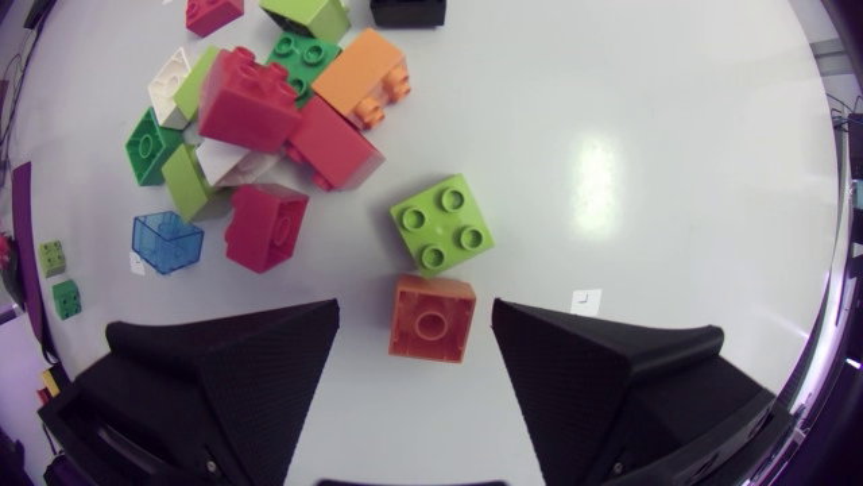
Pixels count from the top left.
### In this picture, how far from the camera is the lime-green brick at (186, 96)? A rough figure will do.
0.10 m.

### What is the Euclidean distance between the orange brick at (364, 81) and the green brick at (438, 218)? A rough figure will do.
0.06 m.

### The green brick at (438, 218) width? A rough figure will do.
0.03 m.

### From the camera, how far is the green brick at (438, 218)? A rough figure will do.
0.12 m.

